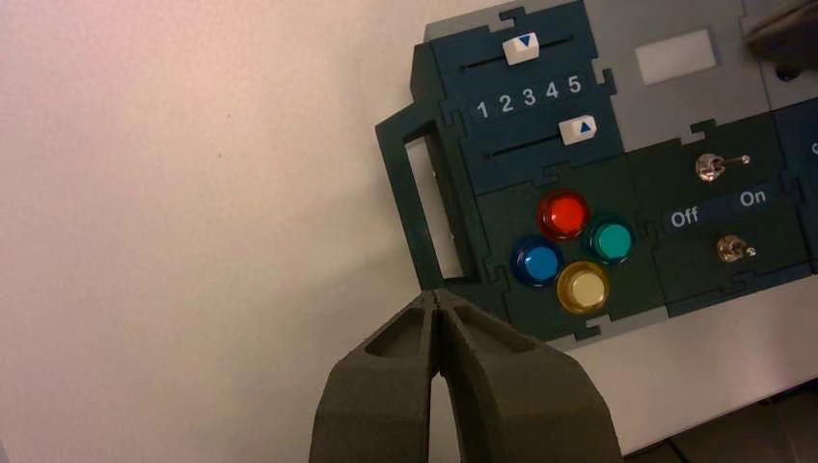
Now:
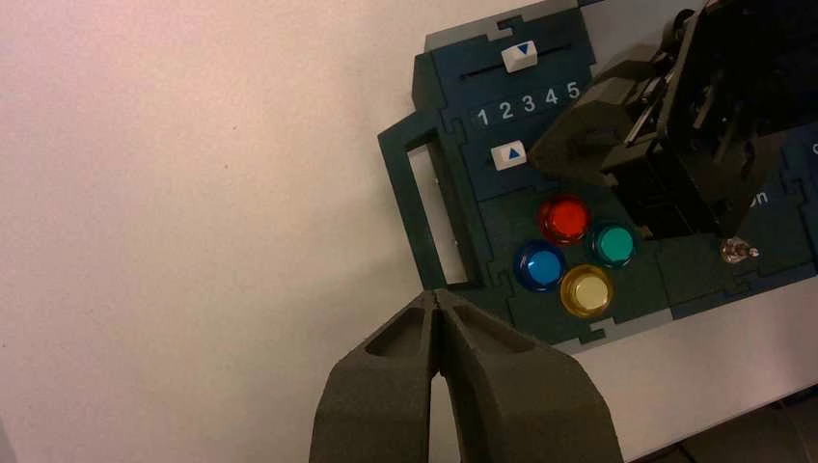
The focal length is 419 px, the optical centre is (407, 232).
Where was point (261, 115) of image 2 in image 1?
[257, 103]
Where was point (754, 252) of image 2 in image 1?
[751, 251]
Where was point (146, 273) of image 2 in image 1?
[137, 263]
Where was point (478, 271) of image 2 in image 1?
[475, 266]
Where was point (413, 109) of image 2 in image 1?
[411, 100]
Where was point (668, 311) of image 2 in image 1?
[663, 308]
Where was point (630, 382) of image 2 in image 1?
[623, 378]
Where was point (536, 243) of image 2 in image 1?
[534, 239]
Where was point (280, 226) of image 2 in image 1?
[274, 217]
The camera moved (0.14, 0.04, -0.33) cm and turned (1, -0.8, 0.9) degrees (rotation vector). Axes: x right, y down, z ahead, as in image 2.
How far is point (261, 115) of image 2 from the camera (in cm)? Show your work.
Same point in image 1: (257, 103)
Lens distortion: small
Corrected for the turn = (257, 103) rotated by (-1, 0.8, -0.9) degrees = (262, 114)
Parallax in x = 262 - 261 = 1 px, too small to triangulate
Depth by eye ≈ 34.1 cm
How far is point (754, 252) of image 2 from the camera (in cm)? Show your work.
Same point in image 1: (751, 251)
Lens distortion: small
Corrected for the turn = (751, 251) rotated by (-1, 0.8, -0.9) degrees = (762, 253)
Parallax in x = 762 - 754 = 8 px, too small to triangulate
Depth by eye ≈ 26.0 cm
